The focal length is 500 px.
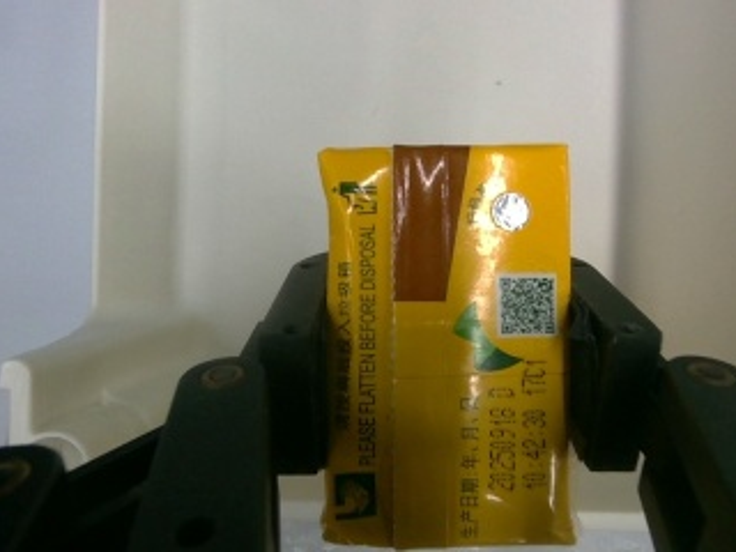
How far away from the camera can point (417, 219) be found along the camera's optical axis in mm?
83

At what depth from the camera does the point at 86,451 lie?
0.12 metres

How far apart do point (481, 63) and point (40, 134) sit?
0.18 meters

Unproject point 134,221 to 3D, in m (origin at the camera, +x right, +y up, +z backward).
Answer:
(-0.083, 0.019, -0.187)

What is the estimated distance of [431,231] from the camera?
82 millimetres

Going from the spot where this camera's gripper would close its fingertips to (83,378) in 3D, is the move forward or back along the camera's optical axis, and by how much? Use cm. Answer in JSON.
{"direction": "forward", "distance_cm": 2.3}

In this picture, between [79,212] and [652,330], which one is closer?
[652,330]

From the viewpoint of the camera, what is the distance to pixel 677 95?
0.584 ft

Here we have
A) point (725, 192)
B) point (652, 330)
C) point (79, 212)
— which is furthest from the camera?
point (79, 212)

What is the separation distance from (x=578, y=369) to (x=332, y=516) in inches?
1.87

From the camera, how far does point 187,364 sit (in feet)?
0.60

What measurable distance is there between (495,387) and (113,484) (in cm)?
5.6

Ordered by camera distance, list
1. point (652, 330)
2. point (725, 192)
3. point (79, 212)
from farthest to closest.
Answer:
point (79, 212), point (725, 192), point (652, 330)

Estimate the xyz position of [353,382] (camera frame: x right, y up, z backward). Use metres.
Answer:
(-0.002, -0.018, -0.085)

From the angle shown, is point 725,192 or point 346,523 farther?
point 725,192

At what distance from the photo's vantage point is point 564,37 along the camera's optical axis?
18.8 centimetres

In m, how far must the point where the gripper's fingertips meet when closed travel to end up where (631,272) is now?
0.11

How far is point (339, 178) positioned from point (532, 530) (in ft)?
0.22

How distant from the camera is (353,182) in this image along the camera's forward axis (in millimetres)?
85

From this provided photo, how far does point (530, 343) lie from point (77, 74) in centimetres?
21.0

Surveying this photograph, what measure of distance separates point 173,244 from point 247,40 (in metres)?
0.09

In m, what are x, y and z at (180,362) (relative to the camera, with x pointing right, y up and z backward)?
(-0.065, -0.030, -0.181)

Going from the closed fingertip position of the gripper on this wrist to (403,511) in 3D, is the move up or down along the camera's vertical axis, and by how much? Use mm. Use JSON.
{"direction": "down", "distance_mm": 33}

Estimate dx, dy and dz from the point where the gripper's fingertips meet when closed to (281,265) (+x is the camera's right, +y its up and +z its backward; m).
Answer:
(-0.051, 0.010, -0.085)

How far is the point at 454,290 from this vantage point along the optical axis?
8.2cm

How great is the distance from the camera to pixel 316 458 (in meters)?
0.08

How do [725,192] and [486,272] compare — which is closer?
[486,272]
